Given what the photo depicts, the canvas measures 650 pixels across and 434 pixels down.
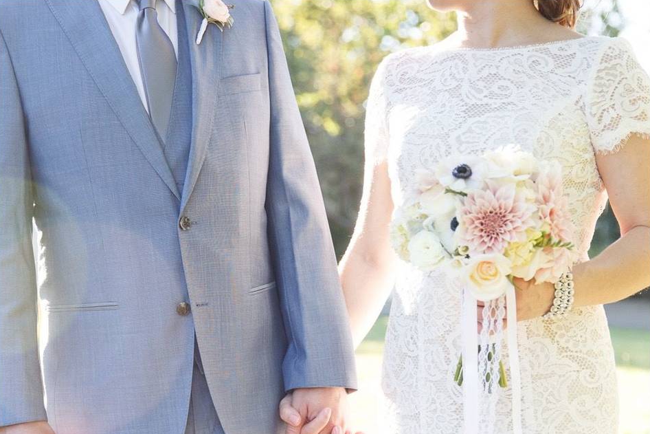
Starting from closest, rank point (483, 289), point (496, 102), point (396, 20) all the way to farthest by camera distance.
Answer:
point (483, 289), point (496, 102), point (396, 20)

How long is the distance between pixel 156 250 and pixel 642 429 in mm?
5404

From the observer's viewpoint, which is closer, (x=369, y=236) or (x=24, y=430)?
(x=24, y=430)

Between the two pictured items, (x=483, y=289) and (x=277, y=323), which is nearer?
(x=483, y=289)

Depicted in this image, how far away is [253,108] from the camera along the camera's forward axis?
2.50m

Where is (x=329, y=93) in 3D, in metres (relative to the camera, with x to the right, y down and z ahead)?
(0.11, -2.93, 18.84)

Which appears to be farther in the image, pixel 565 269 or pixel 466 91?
pixel 466 91

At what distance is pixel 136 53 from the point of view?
2.38m

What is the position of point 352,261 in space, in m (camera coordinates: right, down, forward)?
(0.10, 0.16, 2.86)

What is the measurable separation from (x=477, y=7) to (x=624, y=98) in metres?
0.58

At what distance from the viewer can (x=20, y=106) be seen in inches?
89.6

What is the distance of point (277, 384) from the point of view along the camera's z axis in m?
2.51

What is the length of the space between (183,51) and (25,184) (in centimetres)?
62

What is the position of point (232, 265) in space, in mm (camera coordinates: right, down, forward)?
(-281, 148, 2410)

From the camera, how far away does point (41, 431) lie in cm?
217

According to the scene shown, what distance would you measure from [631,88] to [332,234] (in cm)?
1453

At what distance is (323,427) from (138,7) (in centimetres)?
139

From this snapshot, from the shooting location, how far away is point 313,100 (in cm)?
1842

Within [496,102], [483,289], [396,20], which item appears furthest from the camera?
[396,20]

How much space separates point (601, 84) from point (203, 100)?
1189 mm

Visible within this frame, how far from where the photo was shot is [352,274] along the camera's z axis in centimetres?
284

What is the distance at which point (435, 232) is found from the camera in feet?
7.01

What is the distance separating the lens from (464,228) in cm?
206
